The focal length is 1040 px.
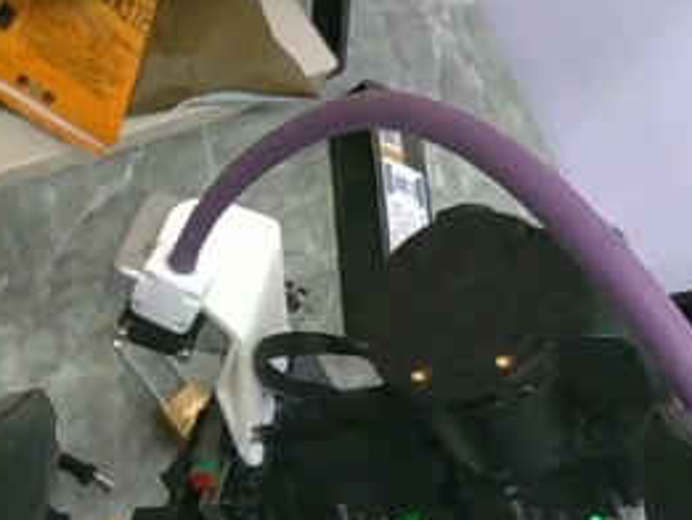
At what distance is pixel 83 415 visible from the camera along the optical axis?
0.492 metres

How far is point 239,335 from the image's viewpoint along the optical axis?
308mm

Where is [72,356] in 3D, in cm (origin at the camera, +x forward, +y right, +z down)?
(50.2, -13.1, 4.7)

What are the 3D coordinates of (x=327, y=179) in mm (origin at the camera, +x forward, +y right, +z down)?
(689, -12, -53)

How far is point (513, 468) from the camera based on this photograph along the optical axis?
0.917 feet

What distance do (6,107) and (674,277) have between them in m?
0.620

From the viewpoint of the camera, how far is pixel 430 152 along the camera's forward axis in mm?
792

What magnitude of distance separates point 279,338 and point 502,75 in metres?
0.648

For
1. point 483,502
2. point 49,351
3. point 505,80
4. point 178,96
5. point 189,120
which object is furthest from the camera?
point 505,80

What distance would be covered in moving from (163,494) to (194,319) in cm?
22.6

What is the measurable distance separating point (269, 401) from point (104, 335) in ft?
0.659

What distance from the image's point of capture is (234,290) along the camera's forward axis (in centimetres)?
30.8

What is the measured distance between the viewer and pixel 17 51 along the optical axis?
0.482 metres

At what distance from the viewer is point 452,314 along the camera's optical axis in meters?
0.264

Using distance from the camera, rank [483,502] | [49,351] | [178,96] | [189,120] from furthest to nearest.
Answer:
[189,120] > [178,96] > [49,351] > [483,502]

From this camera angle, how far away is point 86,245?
21.06 inches

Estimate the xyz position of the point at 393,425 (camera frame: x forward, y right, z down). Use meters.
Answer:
(0.329, 0.015, 0.053)

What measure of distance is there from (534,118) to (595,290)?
29.39 inches

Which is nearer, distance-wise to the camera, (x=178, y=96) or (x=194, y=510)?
(x=194, y=510)

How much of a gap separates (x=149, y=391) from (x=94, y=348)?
0.115 ft

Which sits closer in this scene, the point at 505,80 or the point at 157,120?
the point at 157,120

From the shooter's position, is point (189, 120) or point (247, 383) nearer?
point (247, 383)

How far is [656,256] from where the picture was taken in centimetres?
92.3
